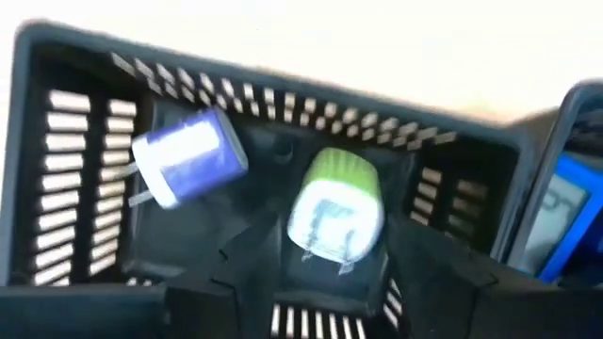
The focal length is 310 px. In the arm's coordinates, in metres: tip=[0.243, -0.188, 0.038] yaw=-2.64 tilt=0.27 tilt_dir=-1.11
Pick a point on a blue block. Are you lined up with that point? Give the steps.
Blue block: pixel (564, 212)
Spot straight below the gripper: (323, 201)
Offset right in the image: about 0.126 m
Offset up in the image: about -0.007 m
Image right, in the arm's axes = (cos(yaw), sin(yaw)) = (cos(-2.64), sin(-2.64)) = (-0.877, -0.481)
Image up, in the arm's axes = (-sin(yaw), cos(yaw)) = (0.481, -0.877)
Move = offset right * image right + offset up * image up = 0.126 * (-0.877, -0.481) + (-0.007) * (0.481, -0.877) = (-0.114, -0.054) m
Goal = tip + move = (0.243, -0.188) + (-0.114, -0.054) = (0.129, -0.242) m
Distance to move = sqrt((-0.114)^2 + (-0.054)^2) = 0.126 m
Lined up (within 0.02 m)? 0.126 >= 0.02, so no
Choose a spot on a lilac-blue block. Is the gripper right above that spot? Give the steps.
Lilac-blue block: pixel (183, 161)
Spot straight below the gripper: (323, 201)
Offset right in the image: about -0.058 m
Offset up in the image: about 0.021 m
Image right, in the arm's axes = (cos(yaw), sin(yaw)) = (cos(-2.64), sin(-2.64)) = (-0.877, -0.481)
Image up, in the arm's axes = (-sin(yaw), cos(yaw)) = (0.481, -0.877)
Move = offset right * image right + offset up * image up = -0.058 * (-0.877, -0.481) + 0.021 * (0.481, -0.877) = (0.061, 0.009) m
Goal = tip + move = (0.243, -0.188) + (0.061, 0.009) = (0.304, -0.179) m
Distance to move = sqrt(0.061^2 + 0.009^2) = 0.062 m
Lined up (within 0.02 m)? 0.062 >= 0.02, so no
